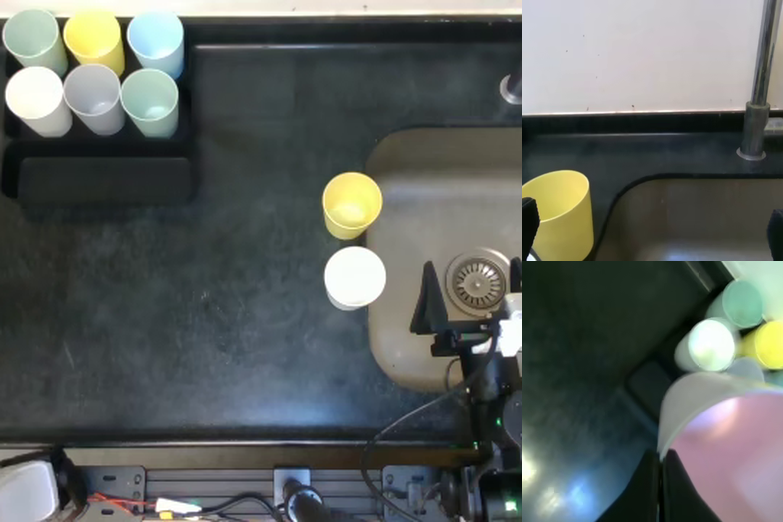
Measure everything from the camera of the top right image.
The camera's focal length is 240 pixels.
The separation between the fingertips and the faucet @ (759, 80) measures 35.9 cm.
